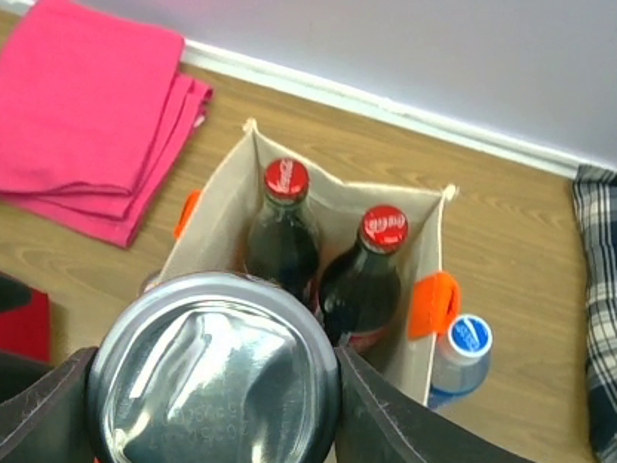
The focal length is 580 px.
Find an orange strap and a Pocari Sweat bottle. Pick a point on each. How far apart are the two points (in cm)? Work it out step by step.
Orange strap: at (435, 303), depth ~ 34.1 cm
Pocari Sweat bottle: at (462, 352), depth ~ 38.3 cm
Gap in the image plane ~ 4.6 cm
Depth gap = 38.3 - 34.1 = 4.2 cm
Straight-line distance = sqrt(gap in the image plane**2 + depth gap**2) = sqrt(4.6**2 + 4.2**2) = 6.2 cm
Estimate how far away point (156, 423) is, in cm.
12.2
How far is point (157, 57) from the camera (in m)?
0.719
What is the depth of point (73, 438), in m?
0.112
